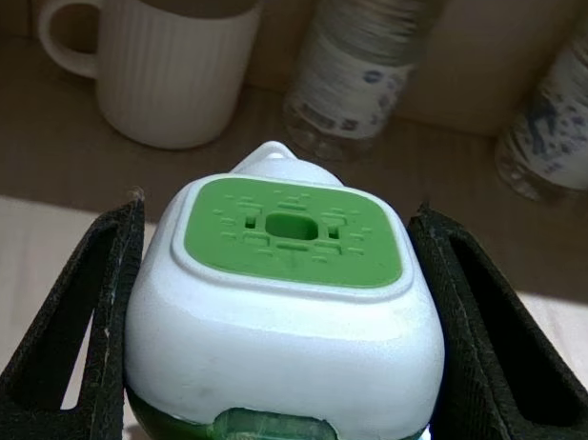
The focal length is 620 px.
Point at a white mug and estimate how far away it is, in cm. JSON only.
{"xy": [188, 92], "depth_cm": 35.4}
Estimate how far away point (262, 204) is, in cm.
9.5
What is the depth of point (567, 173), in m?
0.391
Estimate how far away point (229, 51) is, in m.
0.344
